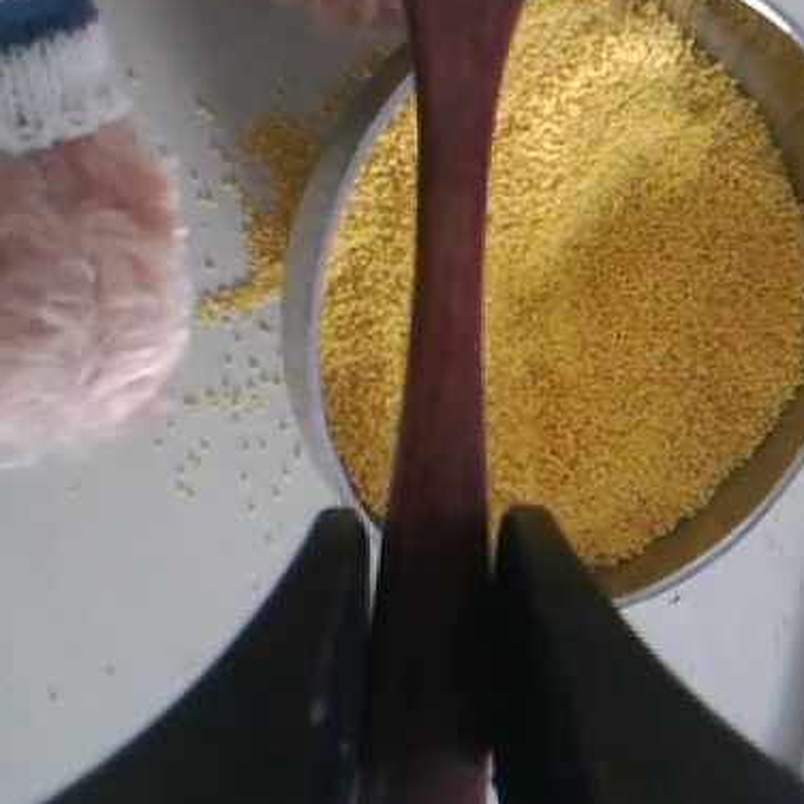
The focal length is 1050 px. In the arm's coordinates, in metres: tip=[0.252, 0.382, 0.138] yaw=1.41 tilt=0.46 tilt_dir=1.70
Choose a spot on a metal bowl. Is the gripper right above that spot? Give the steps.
Metal bowl: at (732, 20)
Spot straight below the gripper: (161, 308)
Offset right in the picture ≈ 0.109 m
Offset up in the picture ≈ 0.068 m
Picture right, in the arm's axes = (cos(yaw), sin(yaw)) = (cos(1.41), sin(1.41)) = (0.160, 0.987)
Picture up, in the arm's axes = (-sin(yaw), cos(yaw)) = (-0.987, 0.160)
Move = offset right × picture right + offset up × picture up = 0.109 × (0.160, 0.987) + 0.068 × (-0.987, 0.160) = (-0.050, 0.118) m
New position = tip + move = (0.252, 0.382) + (-0.050, 0.118) = (0.202, 0.500) m
Distance to move = √((-0.050)² + 0.118²) = 0.128 m
Lined up (within 0.02 m)? 0.128 ≥ 0.02, so no
